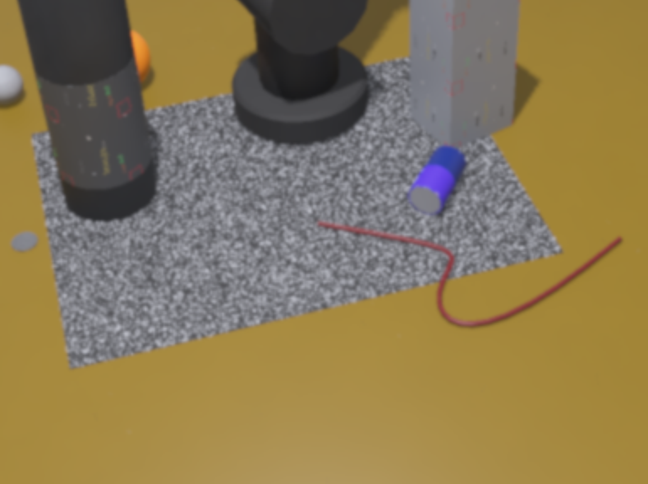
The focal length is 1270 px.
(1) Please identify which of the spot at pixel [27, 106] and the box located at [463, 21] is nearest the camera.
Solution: The box located at [463, 21].
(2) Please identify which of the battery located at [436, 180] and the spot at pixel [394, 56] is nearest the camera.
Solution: The battery located at [436, 180].
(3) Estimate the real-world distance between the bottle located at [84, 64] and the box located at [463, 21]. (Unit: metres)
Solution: 0.332 meters.
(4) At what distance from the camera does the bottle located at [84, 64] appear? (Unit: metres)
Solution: 1.033 meters.
